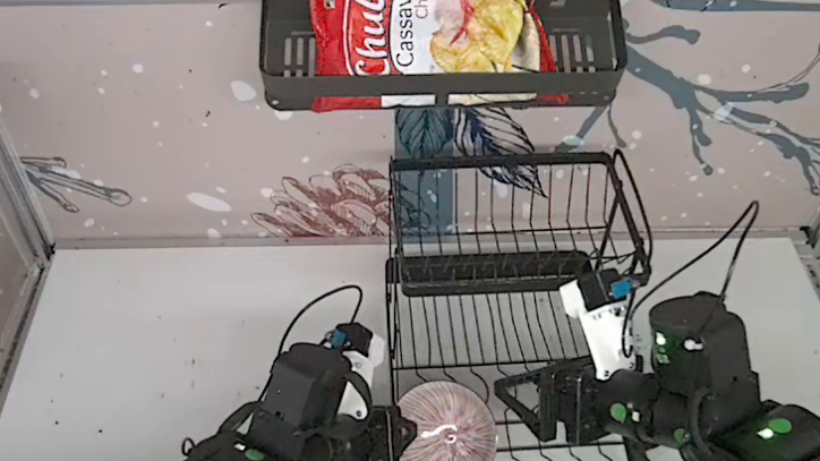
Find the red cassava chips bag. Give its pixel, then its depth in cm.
(379, 9), 88.3 cm
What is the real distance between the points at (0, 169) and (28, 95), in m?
0.124
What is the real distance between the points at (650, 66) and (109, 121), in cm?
72.0
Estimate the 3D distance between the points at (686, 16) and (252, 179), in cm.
62.3
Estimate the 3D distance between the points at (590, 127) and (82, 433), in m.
0.788
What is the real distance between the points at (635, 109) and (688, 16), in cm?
13.8
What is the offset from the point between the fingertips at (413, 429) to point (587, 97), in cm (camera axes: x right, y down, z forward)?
19.8, -36.7, 6.2
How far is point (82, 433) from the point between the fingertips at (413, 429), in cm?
44.2
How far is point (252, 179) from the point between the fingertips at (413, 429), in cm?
51.2
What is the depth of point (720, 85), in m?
1.087
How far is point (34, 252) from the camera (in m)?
1.251
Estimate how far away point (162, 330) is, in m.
1.147
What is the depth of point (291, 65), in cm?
94.8
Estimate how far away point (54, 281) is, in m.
1.201
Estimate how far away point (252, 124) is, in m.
1.124
